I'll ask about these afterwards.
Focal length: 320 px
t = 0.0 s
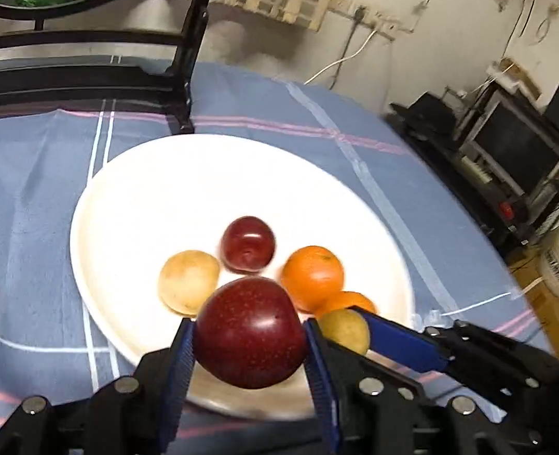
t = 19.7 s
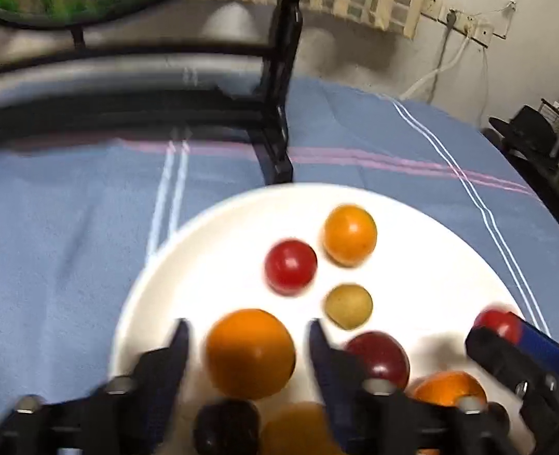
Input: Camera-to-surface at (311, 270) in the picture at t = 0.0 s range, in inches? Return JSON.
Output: {"answer_in": 8.1}
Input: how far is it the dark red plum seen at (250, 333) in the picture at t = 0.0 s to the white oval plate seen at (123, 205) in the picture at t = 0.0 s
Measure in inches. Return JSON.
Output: {"answer_in": 6.5}
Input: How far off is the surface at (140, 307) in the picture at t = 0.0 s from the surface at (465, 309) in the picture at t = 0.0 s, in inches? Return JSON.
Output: {"answer_in": 12.4}
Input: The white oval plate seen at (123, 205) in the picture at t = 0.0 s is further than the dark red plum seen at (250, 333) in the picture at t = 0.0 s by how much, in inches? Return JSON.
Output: {"answer_in": 4.6}
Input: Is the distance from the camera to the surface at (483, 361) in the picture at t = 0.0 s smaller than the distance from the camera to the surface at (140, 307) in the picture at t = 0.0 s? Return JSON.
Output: {"answer": true}
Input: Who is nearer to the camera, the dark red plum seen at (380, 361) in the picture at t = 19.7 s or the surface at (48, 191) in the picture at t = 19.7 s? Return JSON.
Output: {"answer": "dark red plum seen at (380, 361) in the picture at t = 19.7 s"}
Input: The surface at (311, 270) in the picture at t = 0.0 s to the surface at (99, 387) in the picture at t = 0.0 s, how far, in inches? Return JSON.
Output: {"answer_in": 5.8}
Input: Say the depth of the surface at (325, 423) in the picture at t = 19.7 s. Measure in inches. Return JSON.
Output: {"answer_in": 4.2}
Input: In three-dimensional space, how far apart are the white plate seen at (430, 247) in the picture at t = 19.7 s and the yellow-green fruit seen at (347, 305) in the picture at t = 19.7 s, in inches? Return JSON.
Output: {"answer_in": 3.7}
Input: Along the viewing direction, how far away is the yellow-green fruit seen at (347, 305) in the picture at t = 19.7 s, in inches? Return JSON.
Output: {"answer_in": 6.6}
